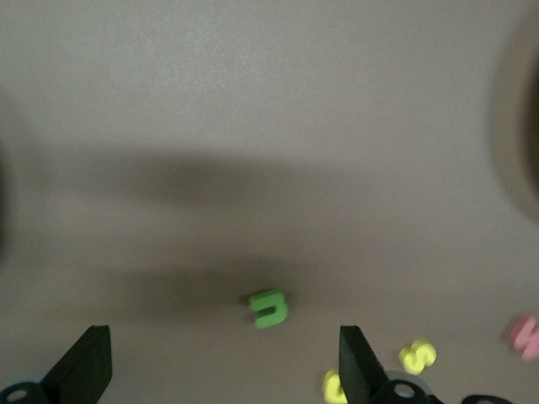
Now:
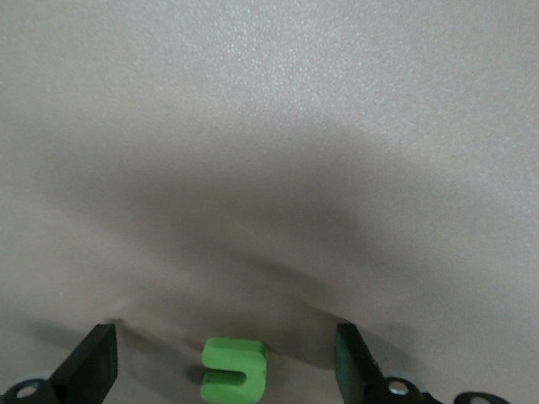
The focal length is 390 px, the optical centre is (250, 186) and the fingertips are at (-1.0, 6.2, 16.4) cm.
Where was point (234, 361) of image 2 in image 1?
[267, 302]
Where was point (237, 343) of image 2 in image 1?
[268, 293]
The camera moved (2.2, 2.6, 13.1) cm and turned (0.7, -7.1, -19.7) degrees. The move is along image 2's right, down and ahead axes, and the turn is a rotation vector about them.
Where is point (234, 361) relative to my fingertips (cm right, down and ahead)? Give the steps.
Same point in image 1: (267, 302)
Lens distortion: small
With the camera's turn undone = (267, 302) rotated by (-0.7, 7.1, 19.7) degrees = (273, 315)
Parallax in y = 315 − 361 = -46 px
Pixels from centre = 315 − 186 = 129 px
Depth = (focal length × move down − pixels from centre × move ahead) ÷ parallax = (390 × 2.6 − 129 × 13.1) ÷ (-46) = (1014 − 1689.9) ÷ (-46) = -675.9 ÷ (-46) = 14.7 cm
Right of the camera = (x − centre x) × depth ÷ focal length = (234 − 250) × 14.7 ÷ 390 = -0.6 cm
Down from the camera = (y − centre y) × depth ÷ focal length = (361 − 186) × 14.7 ÷ 390 = 6.6 cm
Offset = (right, down, depth) − fingertips = (-0.6, 6.6, 14.7) − (-1.0, 6.2, 16.4) = (0.4, 0.4, -1.7) cm
Would closing now pinch that exact spot? yes
